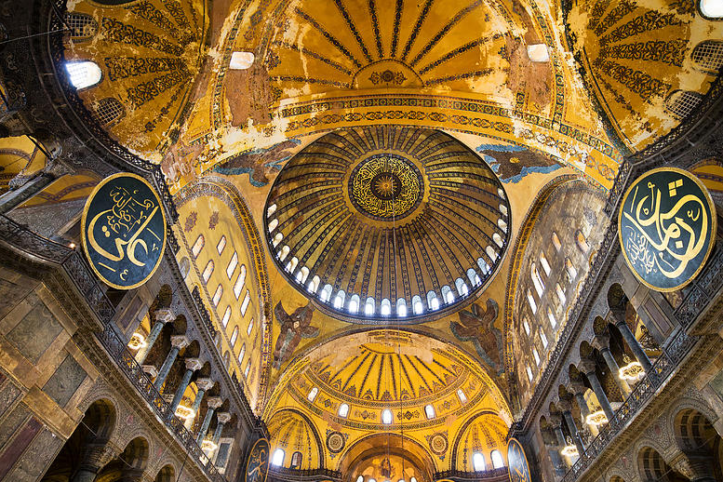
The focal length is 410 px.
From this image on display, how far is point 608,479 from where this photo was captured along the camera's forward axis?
365 inches

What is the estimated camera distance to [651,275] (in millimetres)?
6920

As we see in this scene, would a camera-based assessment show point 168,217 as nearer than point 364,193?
Yes

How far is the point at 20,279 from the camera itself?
5882 mm

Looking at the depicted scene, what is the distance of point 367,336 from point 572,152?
12.0 metres

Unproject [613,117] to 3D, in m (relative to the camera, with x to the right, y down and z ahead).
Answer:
(5.10, -2.49, 8.26)

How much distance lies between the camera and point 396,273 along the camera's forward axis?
20.1 m

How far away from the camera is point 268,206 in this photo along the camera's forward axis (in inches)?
632

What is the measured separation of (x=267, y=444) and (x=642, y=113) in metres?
15.0

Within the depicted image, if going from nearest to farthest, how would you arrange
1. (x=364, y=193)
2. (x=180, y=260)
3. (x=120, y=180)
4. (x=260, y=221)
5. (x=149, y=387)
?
(x=120, y=180)
(x=149, y=387)
(x=180, y=260)
(x=260, y=221)
(x=364, y=193)

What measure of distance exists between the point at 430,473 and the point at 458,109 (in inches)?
654

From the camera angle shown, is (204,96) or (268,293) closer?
(204,96)

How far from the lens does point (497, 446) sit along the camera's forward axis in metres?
18.9

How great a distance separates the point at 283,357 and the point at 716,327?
1393 cm

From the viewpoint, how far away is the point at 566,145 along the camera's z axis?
9.61 m

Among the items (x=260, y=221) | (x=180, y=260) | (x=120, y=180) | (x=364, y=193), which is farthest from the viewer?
(x=364, y=193)

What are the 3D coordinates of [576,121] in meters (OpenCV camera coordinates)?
(4.82, -2.68, 9.17)

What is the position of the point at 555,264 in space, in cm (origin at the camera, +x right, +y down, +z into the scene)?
(591, 72, 1244)

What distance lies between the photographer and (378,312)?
19.4 metres

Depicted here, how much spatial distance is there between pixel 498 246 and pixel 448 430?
947 centimetres

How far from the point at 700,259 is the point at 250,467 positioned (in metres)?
13.5

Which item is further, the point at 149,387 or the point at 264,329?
the point at 264,329

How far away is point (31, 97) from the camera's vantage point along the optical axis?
6.83m
